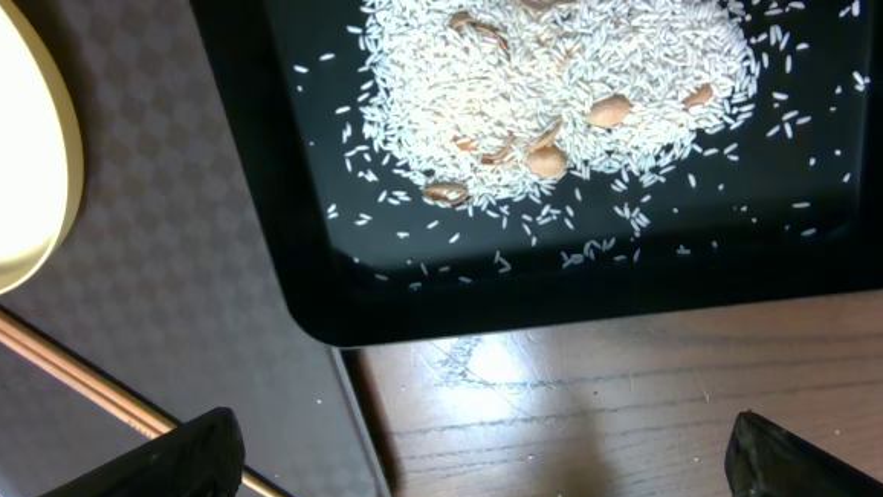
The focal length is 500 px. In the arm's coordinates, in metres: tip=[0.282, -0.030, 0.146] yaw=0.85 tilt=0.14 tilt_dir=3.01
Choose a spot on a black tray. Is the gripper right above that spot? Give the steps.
Black tray: pixel (882, 216)
Where the gripper would land: (504, 245)
Error right in the picture ~ 0.162 m
Error up in the picture ~ 0.021 m
Picture right, in the arm's axes = (cos(yaw), sin(yaw)) = (cos(0.85), sin(0.85)) = (0.660, 0.751)
Picture up, in the arm's axes = (-sin(yaw), cos(yaw)) = (-0.751, 0.660)
Move = error right * picture right + error up * picture up = 0.162 * (0.660, 0.751) + 0.021 * (-0.751, 0.660) = (0.091, 0.136) m
New position = tip + move = (0.282, -0.030) + (0.091, 0.136) = (0.373, 0.106) m
Length of the move = sqrt(0.091**2 + 0.136**2) = 0.164 m
Lined up (within 0.02 m)? 0.164 >= 0.02, so no
